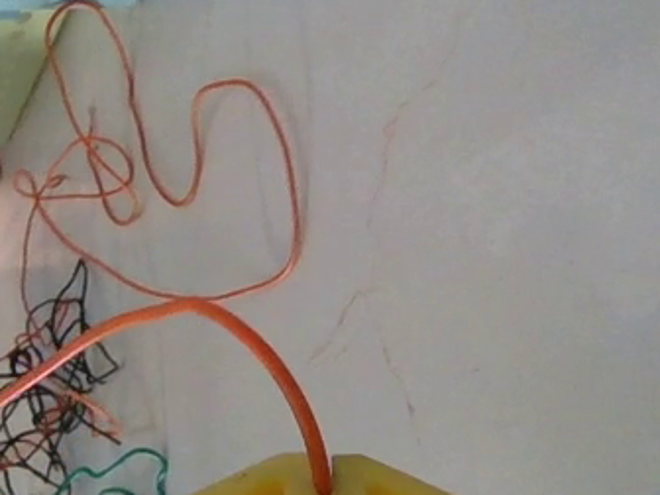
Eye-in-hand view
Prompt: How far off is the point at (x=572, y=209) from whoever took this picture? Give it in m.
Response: ~0.164m

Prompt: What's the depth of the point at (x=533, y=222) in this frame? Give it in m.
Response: ~0.172m

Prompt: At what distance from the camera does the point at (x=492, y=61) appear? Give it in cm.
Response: ~17.3cm

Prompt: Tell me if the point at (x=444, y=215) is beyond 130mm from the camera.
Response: Yes

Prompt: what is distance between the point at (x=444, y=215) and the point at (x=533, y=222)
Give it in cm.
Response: ~2.7cm

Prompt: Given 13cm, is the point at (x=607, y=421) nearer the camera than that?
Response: No

